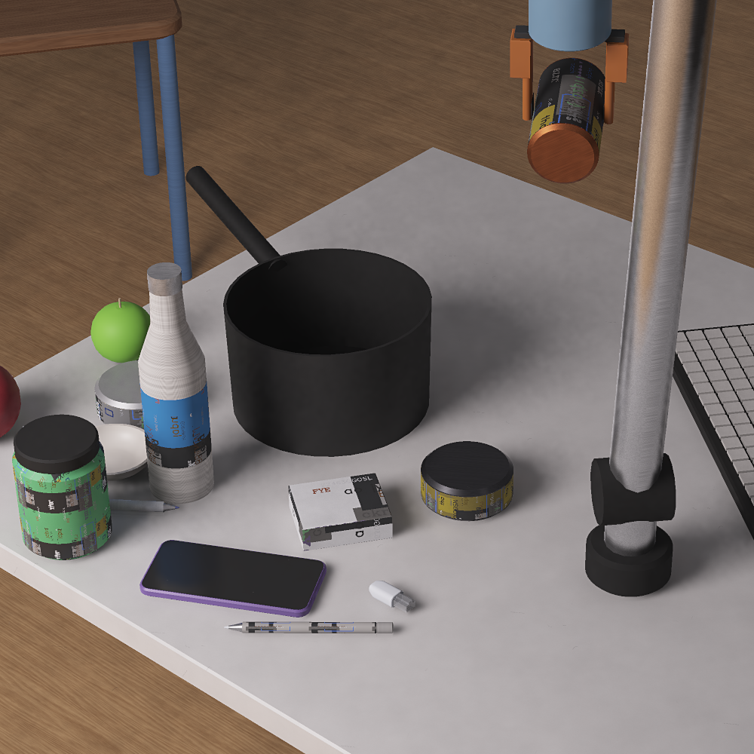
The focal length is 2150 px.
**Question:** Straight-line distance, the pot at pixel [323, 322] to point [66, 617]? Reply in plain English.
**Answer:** ~80 cm

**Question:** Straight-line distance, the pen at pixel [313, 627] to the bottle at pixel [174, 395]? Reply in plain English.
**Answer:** ~25 cm

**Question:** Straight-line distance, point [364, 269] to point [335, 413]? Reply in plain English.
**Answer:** ~19 cm

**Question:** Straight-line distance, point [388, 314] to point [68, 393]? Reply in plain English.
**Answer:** ~33 cm

